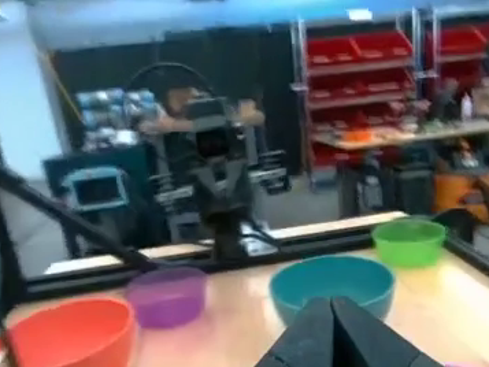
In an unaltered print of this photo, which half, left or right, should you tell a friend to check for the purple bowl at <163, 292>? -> Left.
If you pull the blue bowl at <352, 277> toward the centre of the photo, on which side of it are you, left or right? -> Left.
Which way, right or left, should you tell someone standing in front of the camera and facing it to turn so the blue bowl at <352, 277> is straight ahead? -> Left.
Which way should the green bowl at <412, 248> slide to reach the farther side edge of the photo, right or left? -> Left.
